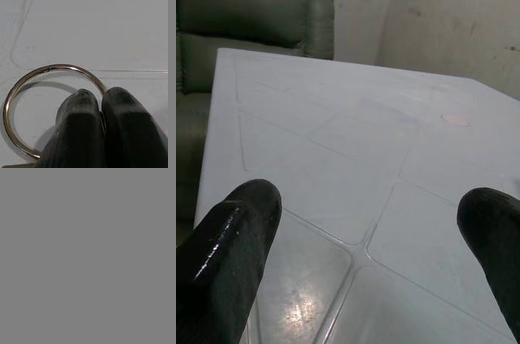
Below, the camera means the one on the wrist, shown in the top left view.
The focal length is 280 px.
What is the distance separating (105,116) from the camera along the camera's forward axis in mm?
82

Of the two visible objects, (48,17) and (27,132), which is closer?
(27,132)

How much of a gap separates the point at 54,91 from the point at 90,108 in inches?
2.41

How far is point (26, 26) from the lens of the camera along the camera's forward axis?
15.5 centimetres

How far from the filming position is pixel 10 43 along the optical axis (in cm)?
14.5

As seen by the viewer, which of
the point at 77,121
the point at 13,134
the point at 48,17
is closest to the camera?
the point at 77,121

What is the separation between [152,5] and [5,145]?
0.404ft

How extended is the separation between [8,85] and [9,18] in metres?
0.053

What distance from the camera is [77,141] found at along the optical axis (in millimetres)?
64

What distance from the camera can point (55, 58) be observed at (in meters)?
0.136

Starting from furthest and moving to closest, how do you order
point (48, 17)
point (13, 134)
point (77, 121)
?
point (48, 17) > point (13, 134) > point (77, 121)

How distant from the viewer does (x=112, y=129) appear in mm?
73

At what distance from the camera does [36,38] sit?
145 mm

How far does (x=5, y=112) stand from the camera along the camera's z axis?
118 millimetres

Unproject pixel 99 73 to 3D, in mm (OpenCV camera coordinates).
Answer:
(7, -5, 132)

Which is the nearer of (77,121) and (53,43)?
(77,121)

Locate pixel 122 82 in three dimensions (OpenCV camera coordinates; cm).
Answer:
(1.7, -0.1, 13.0)

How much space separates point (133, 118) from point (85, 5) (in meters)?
0.115

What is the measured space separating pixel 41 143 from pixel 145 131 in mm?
61

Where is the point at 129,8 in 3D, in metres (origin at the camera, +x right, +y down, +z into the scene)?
(0.028, -0.047, 0.174)

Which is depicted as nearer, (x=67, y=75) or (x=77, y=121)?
(x=77, y=121)

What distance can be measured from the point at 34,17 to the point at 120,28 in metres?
0.049

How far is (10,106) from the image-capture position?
122 millimetres
